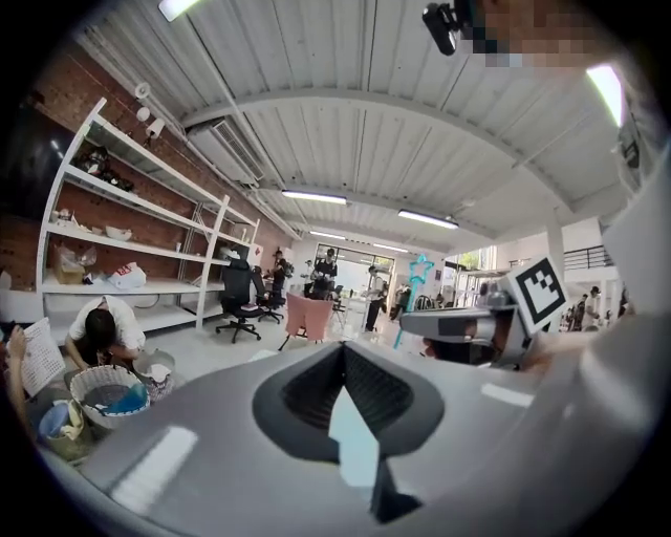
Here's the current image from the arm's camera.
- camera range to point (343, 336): 309 cm
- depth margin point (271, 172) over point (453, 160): 109 cm
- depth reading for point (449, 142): 127 cm
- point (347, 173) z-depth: 236 cm
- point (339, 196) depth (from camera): 254 cm
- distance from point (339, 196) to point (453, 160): 177 cm
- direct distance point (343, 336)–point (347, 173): 304 cm
